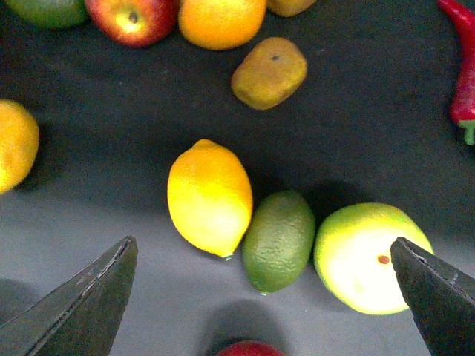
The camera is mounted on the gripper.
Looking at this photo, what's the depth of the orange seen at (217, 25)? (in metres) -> 0.256
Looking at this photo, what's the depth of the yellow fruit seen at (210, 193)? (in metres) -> 0.204
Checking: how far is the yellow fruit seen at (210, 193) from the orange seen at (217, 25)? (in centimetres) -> 15.3
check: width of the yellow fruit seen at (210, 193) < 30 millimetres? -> No
